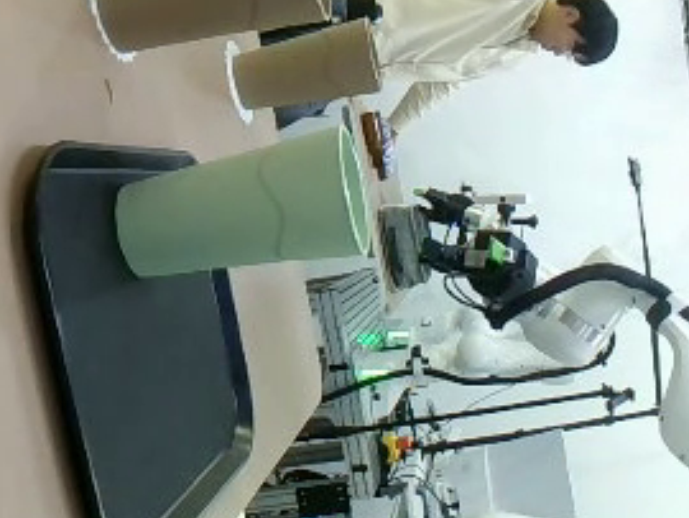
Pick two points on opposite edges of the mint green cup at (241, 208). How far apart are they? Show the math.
Physical size ~ 6.9 cm
Edges: (236, 156), (247, 265)
Size in pixels = sqrt((247 - 236)**2 + (265 - 156)**2) = 110 px
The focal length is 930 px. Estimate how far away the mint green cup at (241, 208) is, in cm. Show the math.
Distance from the camera = focal length * physical size / size in pixels = 930 * 6.9 / 110 = 58.3 cm
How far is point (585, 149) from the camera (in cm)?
342.0
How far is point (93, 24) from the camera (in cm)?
63.7
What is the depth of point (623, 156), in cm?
341.1
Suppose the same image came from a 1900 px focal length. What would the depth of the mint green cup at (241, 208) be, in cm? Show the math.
Distance from the camera = focal length * physical size / size in pixels = 1900 * 6.9 / 110 = 119.2 cm
